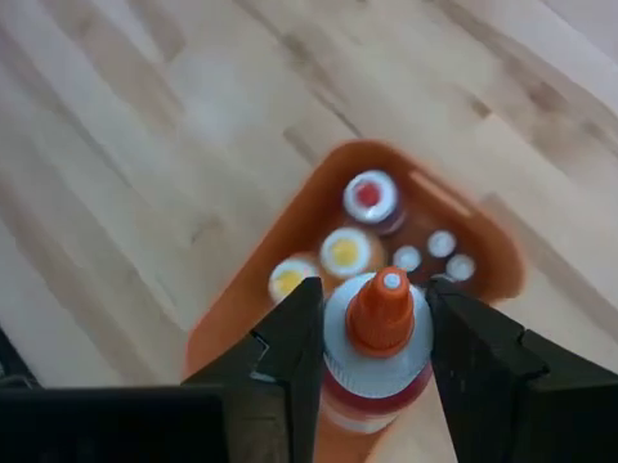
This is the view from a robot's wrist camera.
If I'm looking through this camera, how far away is the point at (205, 328)? Answer: around 0.287 m
If I'm looking through this camera, how far away is the point at (561, 179)? Answer: around 0.297 m
If I'm looking through this camera, how far away is the orange-capped food coloring bottle seen at (379, 337)? Answer: around 0.090 m
If I'm looking through this camera, how far away is the point at (130, 264)? Answer: around 0.387 m
If I'm looking through this camera, how far away is the point at (68, 202)? Answer: around 0.411 m
